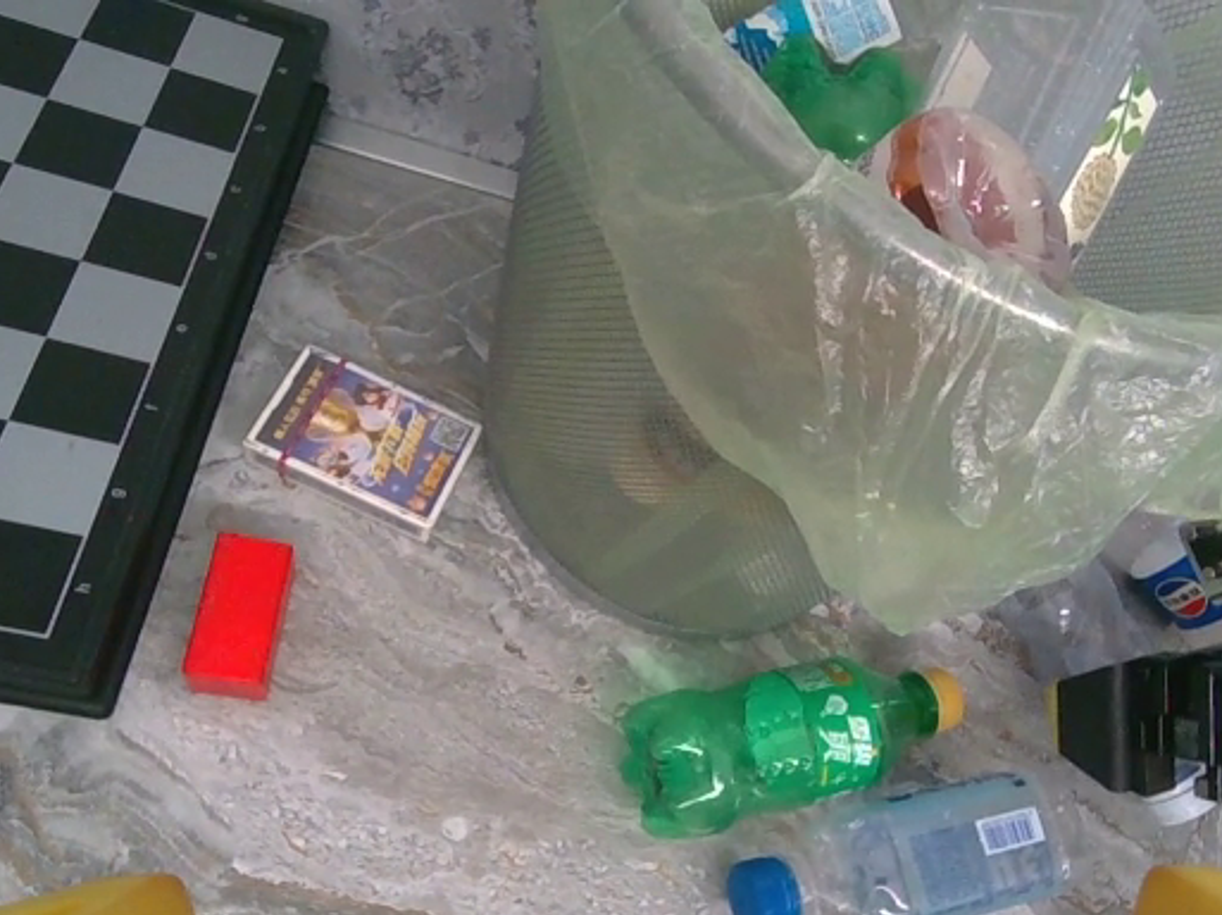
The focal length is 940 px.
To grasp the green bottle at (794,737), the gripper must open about 6 centimeters.
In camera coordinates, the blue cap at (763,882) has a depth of 38 centimeters.
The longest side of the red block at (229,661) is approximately 6 centimeters.
